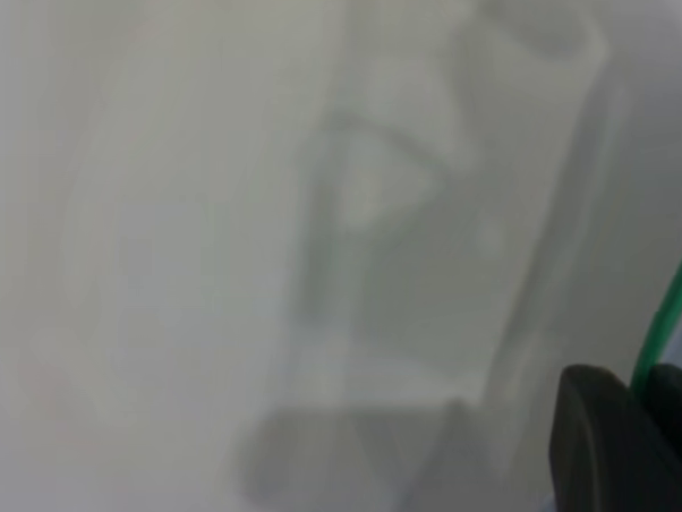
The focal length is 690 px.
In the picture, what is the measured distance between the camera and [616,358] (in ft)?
0.686

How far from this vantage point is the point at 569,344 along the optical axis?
0.210 m

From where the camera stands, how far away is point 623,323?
0.211 metres

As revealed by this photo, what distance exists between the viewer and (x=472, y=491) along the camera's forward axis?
20.2cm

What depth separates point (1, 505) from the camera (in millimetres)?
206

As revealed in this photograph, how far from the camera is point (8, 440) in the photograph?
0.210 m
